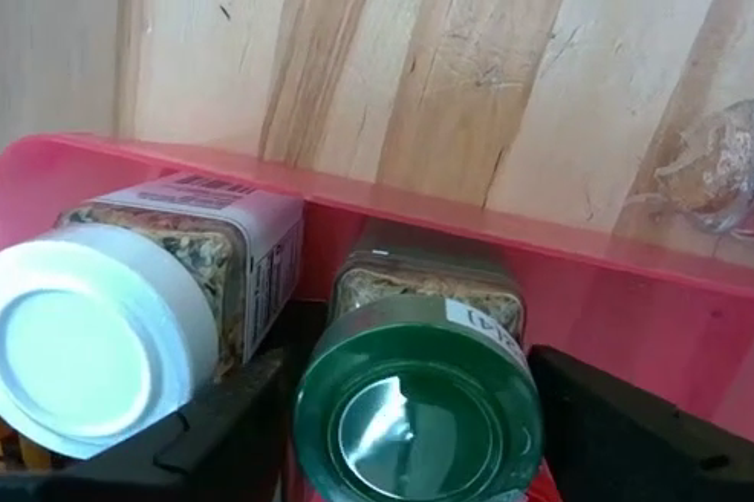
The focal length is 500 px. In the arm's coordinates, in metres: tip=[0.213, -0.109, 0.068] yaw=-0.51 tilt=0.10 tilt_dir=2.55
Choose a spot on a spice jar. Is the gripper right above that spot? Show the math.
Spice jar: pixel (753, 178)
Spot straight below the gripper: (411, 366)
Gap right in the picture: about 0.091 m
Gap up in the picture: about 0.036 m
Picture right, in the arm's axes = (cos(yaw), sin(yaw)) = (cos(-0.51), sin(-0.51)) = (0.873, -0.488)
Picture up, in the arm's axes = (-sin(yaw), cos(yaw)) = (0.488, 0.873)
Move = gap right * picture right + gap up * picture up = 0.091 * (0.873, -0.488) + 0.036 * (0.488, 0.873) = (0.097, -0.013) m
Target = tip + move = (0.213, -0.109) + (0.097, -0.013) = (0.310, -0.122) m
Distance to move = sqrt(0.097^2 + (-0.013)^2) = 0.098 m
Lined up (within 0.02 m)? 0.098 >= 0.02, so no
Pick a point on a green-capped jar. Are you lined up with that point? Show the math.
Green-capped jar: pixel (419, 436)
Spot straight below the gripper: (411, 366)
Gap right in the picture: about 0.001 m
Gap up in the picture: about 0.002 m
Picture right, in the arm's axes = (cos(yaw), sin(yaw)) = (cos(-0.51), sin(-0.51)) = (0.873, -0.488)
Picture up, in the arm's axes = (-sin(yaw), cos(yaw)) = (0.488, 0.873)
Move = gap right * picture right + gap up * picture up = 0.001 * (0.873, -0.488) + 0.002 * (0.488, 0.873) = (0.002, 0.001) m
Target = tip + move = (0.213, -0.109) + (0.002, 0.001) = (0.215, -0.108) m
Distance to move = sqrt(0.002^2 + 0.001^2) = 0.002 m
Lined up (within 0.02 m)? 0.002 < 0.02, so yes
